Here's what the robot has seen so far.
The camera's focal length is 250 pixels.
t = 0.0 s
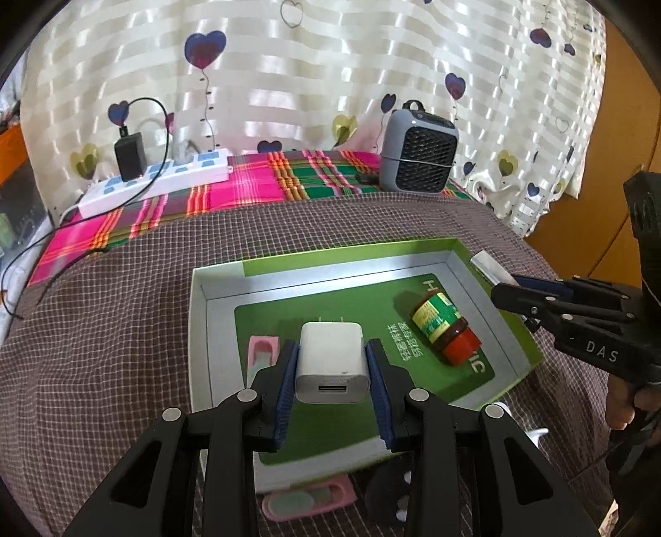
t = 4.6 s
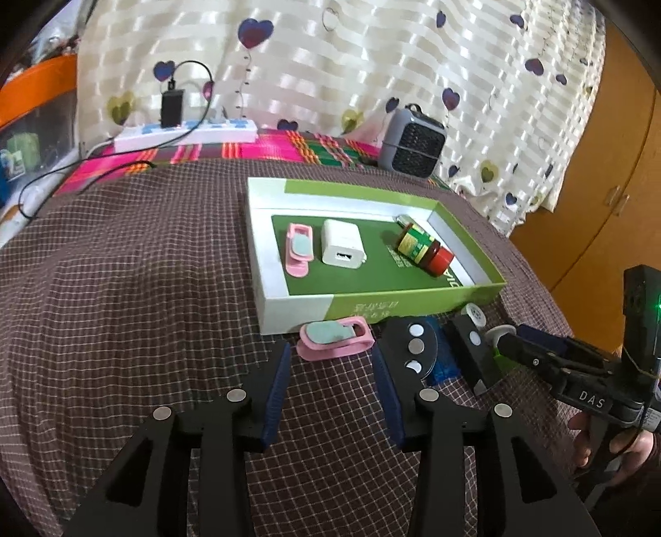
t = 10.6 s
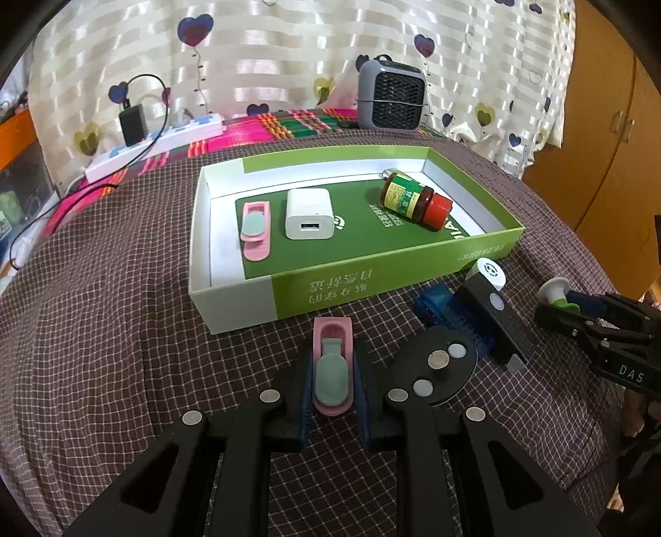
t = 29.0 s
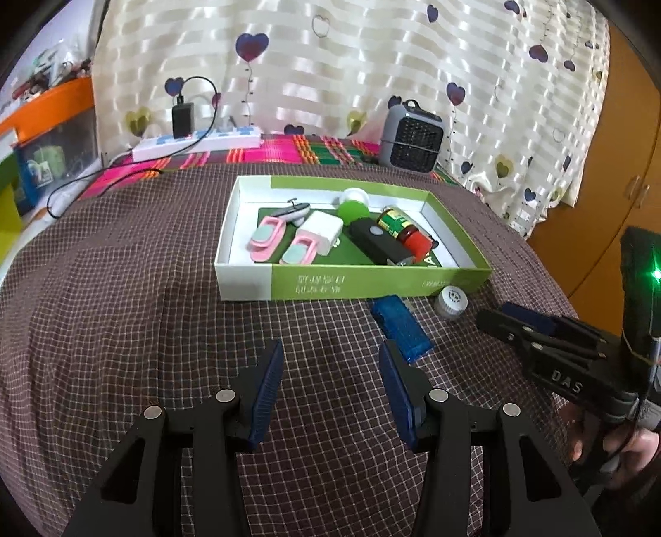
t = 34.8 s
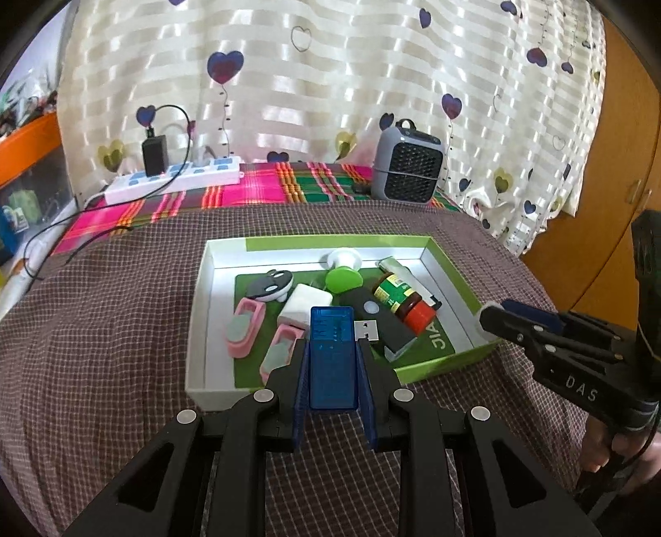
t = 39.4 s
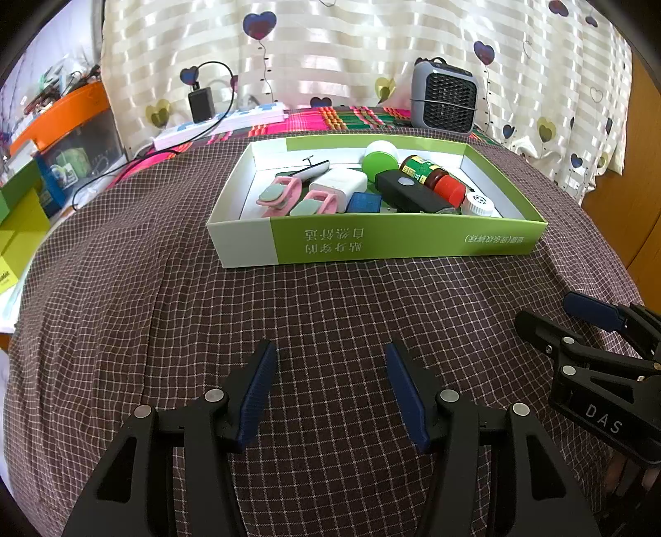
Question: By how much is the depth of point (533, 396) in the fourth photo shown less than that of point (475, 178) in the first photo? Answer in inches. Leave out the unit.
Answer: 17.0

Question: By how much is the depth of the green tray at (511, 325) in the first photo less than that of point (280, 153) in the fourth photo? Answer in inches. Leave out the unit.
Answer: 8.7

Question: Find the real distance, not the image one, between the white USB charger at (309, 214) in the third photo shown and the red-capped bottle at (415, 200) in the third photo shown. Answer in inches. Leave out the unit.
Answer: 3.3

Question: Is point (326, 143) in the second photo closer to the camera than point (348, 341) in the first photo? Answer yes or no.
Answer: no

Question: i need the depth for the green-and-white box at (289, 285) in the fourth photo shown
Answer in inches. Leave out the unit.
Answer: 6.8

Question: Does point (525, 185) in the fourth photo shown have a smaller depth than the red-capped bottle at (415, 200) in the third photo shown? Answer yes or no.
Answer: no

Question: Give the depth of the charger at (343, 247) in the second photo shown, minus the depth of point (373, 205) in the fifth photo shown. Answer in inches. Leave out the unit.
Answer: -7.2

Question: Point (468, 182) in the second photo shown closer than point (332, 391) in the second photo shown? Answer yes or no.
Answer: no

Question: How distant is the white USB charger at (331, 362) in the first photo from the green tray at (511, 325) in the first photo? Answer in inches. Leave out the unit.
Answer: 6.6

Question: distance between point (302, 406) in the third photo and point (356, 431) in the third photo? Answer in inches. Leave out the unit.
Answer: 1.8

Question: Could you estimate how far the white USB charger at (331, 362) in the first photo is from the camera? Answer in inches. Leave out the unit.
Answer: 4.2

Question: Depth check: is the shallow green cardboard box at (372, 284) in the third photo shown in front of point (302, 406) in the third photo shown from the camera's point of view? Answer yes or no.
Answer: no

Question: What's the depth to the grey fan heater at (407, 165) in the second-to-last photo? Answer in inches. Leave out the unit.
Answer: 13.7

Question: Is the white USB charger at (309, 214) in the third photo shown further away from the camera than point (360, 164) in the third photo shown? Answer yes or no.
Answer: no

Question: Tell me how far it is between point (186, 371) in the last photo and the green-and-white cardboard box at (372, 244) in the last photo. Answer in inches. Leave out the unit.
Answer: 4.9

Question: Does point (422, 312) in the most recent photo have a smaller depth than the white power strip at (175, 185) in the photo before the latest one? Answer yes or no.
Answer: yes

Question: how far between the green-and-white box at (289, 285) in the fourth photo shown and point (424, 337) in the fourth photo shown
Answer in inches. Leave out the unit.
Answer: 4.1

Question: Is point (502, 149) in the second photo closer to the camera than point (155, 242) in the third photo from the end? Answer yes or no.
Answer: no

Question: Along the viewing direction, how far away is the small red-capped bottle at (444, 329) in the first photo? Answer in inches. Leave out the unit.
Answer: 6.3

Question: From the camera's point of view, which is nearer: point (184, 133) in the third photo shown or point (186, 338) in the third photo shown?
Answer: point (186, 338) in the third photo shown

